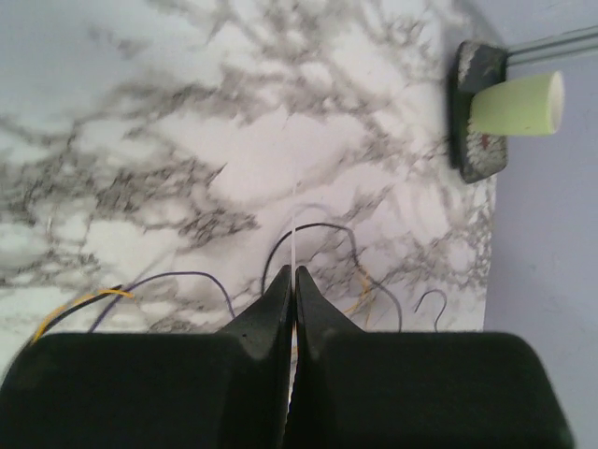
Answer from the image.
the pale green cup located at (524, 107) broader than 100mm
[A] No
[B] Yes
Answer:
[A] No
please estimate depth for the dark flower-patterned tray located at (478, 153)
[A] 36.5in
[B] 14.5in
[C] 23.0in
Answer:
[C] 23.0in
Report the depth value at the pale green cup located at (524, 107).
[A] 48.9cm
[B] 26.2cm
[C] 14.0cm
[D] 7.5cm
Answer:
[A] 48.9cm
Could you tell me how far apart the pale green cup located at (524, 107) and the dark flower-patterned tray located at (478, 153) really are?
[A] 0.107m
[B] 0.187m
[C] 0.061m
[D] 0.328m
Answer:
[A] 0.107m
